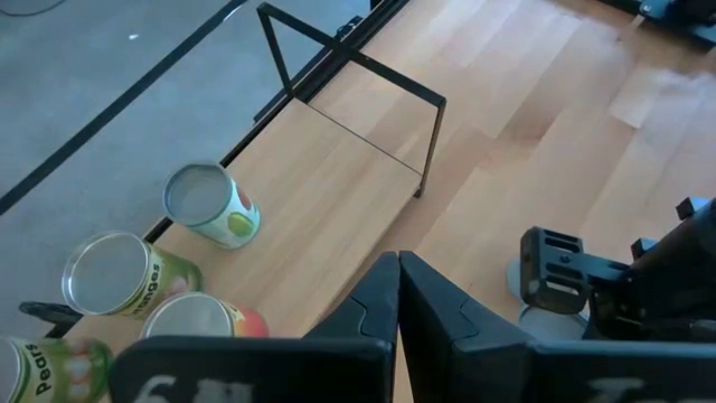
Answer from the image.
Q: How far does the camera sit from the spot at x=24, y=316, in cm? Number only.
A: 128.3
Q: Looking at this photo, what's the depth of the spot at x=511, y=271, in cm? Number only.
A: 40.2
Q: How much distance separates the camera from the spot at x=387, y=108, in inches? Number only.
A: 19.8
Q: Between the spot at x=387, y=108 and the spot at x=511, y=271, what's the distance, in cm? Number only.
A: 26.7
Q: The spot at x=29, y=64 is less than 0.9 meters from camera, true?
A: Nope.
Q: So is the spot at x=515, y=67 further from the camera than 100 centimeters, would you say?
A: Nope.
